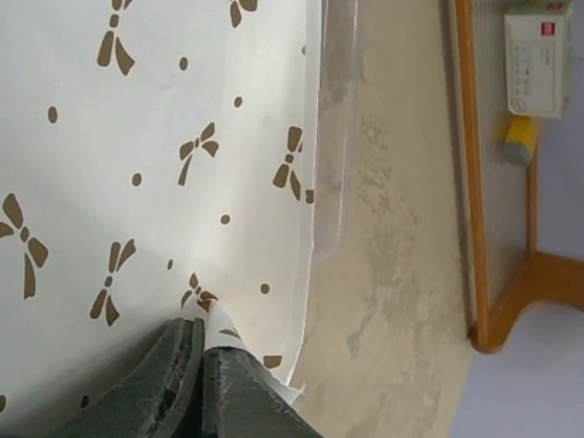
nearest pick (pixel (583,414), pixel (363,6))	pixel (363,6)
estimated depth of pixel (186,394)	9.8 centimetres
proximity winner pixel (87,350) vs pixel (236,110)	pixel (87,350)
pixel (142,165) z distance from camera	12.3 centimetres
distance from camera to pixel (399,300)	60.1 centimetres
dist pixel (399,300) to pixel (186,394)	52.0 centimetres
